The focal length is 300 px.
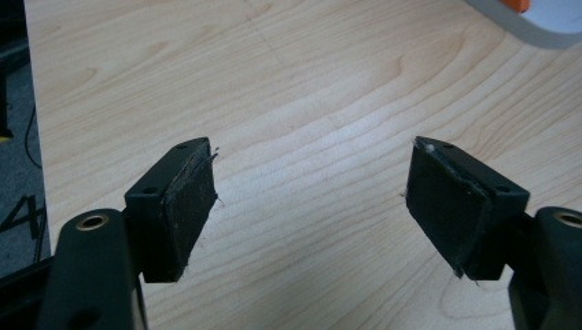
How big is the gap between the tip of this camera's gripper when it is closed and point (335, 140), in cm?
6.1

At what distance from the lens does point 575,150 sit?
0.509ft

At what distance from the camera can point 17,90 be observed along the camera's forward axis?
3.620 ft

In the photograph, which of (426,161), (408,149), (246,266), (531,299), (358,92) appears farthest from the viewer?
(358,92)

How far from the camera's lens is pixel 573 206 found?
0.141 meters

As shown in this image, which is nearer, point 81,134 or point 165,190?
point 165,190

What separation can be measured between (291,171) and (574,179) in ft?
0.463

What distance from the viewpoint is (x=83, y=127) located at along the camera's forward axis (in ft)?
0.583

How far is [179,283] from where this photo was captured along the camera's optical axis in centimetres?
13.2

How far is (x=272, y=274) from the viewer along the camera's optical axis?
13.2 centimetres

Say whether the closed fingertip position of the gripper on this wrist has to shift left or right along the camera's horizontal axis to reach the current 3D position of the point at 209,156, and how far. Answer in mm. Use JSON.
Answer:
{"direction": "left", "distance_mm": 33}

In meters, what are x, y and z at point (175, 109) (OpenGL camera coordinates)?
(-0.071, 0.034, -0.181)

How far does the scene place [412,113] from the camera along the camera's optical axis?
17.1cm

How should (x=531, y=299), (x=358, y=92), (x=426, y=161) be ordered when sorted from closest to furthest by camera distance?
(x=531, y=299)
(x=426, y=161)
(x=358, y=92)

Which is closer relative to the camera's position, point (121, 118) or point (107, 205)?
point (107, 205)

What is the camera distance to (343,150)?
0.530 feet

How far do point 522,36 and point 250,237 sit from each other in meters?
0.215

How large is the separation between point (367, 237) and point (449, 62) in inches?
5.09

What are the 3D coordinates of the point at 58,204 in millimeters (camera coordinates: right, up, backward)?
(-121, -20, -154)

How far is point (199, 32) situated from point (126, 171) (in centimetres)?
11.6

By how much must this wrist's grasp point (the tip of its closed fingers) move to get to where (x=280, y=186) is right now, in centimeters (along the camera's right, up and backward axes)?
(-1.0, -1.5, -4.5)

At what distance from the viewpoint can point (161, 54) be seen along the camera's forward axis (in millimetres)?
206

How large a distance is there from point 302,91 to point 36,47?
7.87 inches

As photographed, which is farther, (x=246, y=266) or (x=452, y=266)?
(x=246, y=266)

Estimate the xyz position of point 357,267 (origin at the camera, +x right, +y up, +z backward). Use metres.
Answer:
(0.029, -0.045, -0.132)

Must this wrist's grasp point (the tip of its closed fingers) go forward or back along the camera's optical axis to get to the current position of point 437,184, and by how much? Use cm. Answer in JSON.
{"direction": "back", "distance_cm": 1.9}

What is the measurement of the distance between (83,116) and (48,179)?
4.3 cm
